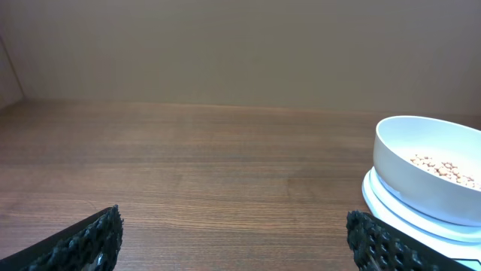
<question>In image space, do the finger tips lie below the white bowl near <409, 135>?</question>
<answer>yes</answer>
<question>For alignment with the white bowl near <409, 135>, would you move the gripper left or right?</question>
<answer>right</answer>
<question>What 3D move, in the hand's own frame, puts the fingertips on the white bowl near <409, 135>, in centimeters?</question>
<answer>right 25.2 cm, down 8.5 cm and forward 25.5 cm</answer>
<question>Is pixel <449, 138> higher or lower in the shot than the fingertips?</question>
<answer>higher</answer>
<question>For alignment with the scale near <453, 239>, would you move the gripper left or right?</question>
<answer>right</answer>
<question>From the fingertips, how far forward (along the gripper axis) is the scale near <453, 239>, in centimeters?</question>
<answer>11.8 cm</answer>
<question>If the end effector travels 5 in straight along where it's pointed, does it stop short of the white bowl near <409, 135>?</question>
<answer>yes</answer>
